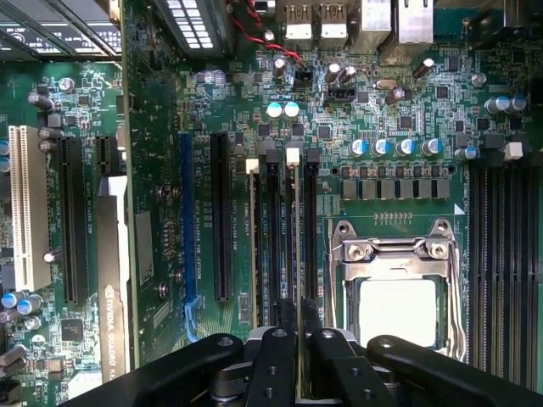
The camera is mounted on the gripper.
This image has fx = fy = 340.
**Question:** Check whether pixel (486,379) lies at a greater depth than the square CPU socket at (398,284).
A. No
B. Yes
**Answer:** A. No

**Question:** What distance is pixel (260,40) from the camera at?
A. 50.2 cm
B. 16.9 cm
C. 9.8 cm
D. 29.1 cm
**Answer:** B. 16.9 cm

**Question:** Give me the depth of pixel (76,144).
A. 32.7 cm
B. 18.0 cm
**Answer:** B. 18.0 cm

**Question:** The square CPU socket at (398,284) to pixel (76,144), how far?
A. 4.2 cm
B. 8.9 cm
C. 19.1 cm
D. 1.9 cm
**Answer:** C. 19.1 cm

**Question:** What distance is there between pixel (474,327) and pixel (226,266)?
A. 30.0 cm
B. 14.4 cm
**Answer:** B. 14.4 cm

